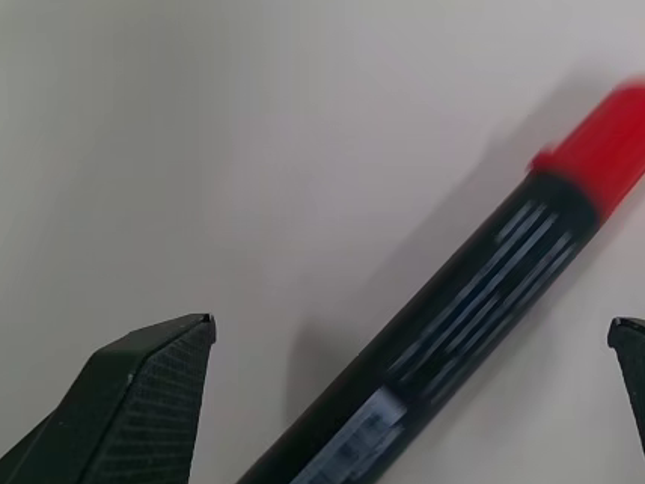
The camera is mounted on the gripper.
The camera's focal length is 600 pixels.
How much extra distance from the camera does the point at 585,192 have compared with the point at 152,368? (Unit: metres) Roughly is fine. Reply in plain English. By about 0.04 meters.
Could you estimate how far the red-capped black marker at 443,321 is from the camera? (Unit: metres) Roughly is fine. Reply in plain English. I'd say 0.11 meters.
Along the viewing direction, how far away is the point at 312,430? (Unit: metres) Roughly is fine. Reply in plain English. 0.11 meters, roughly.
What's the distance to the point at 514,127 from the camera position? (Unit: metres) Roughly is fine. Reply in plain English. About 0.14 meters from the camera.
What's the spatial distance between the point at 152,368 and the red-capped black marker at 443,321? (Unit: metres) Roughly is fine. Reply in plain English. About 0.06 meters.
What's the camera's distance to the point at 621,198? (Unit: metres) Roughly is fine. Reply in plain English. About 0.12 meters from the camera.
For this image, is the point at 493,139 less than 0.32 meters away from the camera? Reply YES or NO. YES.
What distance separates the point at 543,327 from the point at 621,198? (Unit: metres) Roughly is fine. Reply in plain English. I get 0.03 meters.
